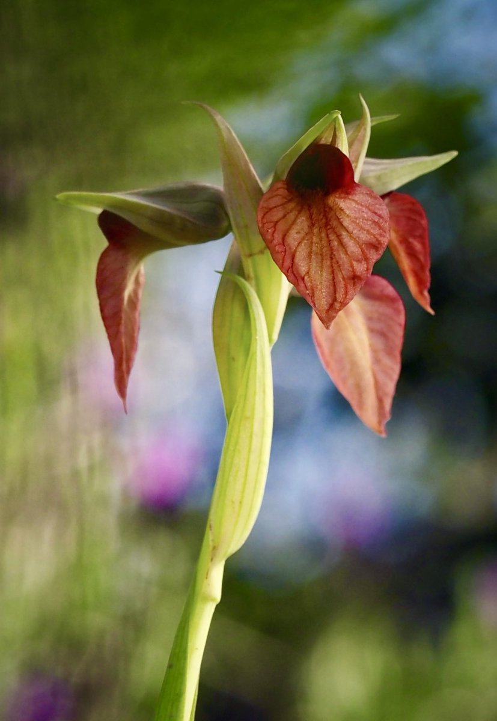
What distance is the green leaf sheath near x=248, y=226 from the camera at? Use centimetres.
Around 18.2 cm
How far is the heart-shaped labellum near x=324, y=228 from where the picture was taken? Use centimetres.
Around 16.6 cm
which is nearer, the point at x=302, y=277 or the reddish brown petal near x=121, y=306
The point at x=302, y=277
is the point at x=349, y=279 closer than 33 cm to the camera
Yes
